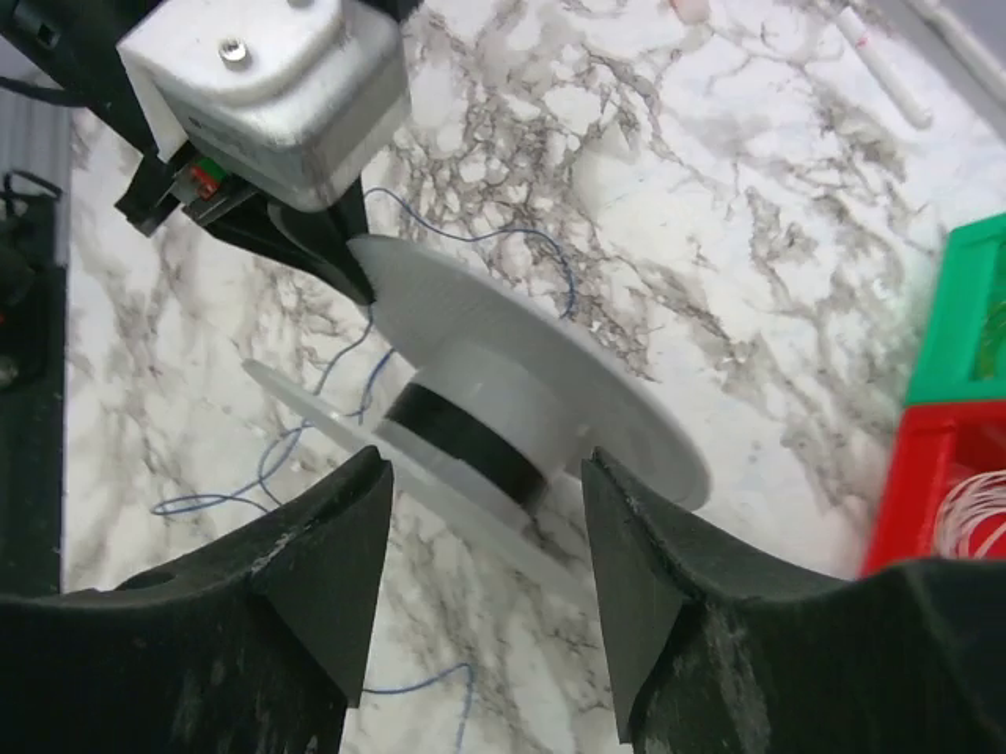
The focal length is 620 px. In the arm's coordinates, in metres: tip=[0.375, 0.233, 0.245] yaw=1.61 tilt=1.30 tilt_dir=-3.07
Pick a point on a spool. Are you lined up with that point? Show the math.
Spool: at (511, 396)
Going straight down, the gripper lands at: (553, 580)
Gap right in the image: about -0.004 m
Gap up in the image: about 0.052 m
Image right, in the arm's axes = (cos(yaw), sin(yaw)) = (cos(1.61), sin(1.61)) = (-0.039, 0.999)
Image up, in the arm's axes = (-sin(yaw), cos(yaw)) = (-0.999, -0.039)
Move = gap right * image right + gap up * image up = -0.004 * (-0.039, 0.999) + 0.052 * (-0.999, -0.039) = (-0.052, -0.006) m
Target = tip + move = (0.375, 0.233) + (-0.052, -0.006) = (0.323, 0.227) m
Length of the move = sqrt((-0.052)^2 + (-0.006)^2) = 0.052 m
Lined up (within 0.02 m)? 0.052 >= 0.02, so no
